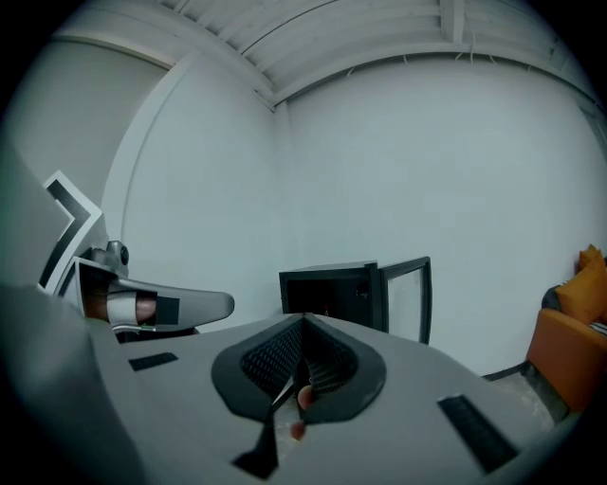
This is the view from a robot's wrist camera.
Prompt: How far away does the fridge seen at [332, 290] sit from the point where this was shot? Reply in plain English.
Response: The distance between the lens and the fridge seen at [332, 290] is 76.2 cm.

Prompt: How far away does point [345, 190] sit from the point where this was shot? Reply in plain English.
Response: The distance between the lens and point [345, 190] is 86.4 cm.

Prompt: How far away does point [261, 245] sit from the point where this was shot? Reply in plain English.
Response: The distance between the lens and point [261, 245] is 90.8 cm.

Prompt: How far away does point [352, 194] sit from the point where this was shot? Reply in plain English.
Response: The distance between the lens and point [352, 194] is 84.3 cm.

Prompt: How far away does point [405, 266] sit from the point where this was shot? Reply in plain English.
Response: The distance between the lens and point [405, 266] is 42.1 cm.

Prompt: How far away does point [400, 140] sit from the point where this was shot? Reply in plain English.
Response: The distance between the lens and point [400, 140] is 69.9 cm.

